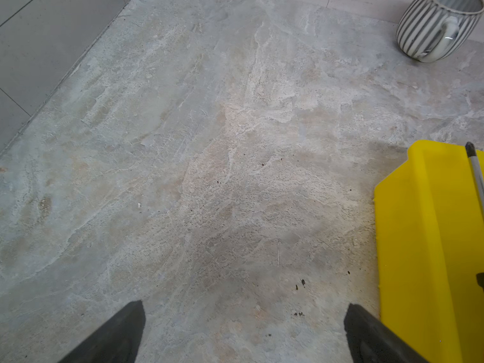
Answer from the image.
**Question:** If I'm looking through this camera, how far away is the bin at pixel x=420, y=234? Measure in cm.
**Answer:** 16.6 centimeters

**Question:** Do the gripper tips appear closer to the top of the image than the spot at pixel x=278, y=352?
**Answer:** Yes

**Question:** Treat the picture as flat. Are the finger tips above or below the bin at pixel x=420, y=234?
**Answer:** Below

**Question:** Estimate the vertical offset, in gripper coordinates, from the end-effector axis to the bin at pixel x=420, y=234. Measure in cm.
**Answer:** Down: 2.2 centimeters

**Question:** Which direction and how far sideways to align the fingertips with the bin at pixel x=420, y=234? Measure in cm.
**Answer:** Right: 13.1 centimeters

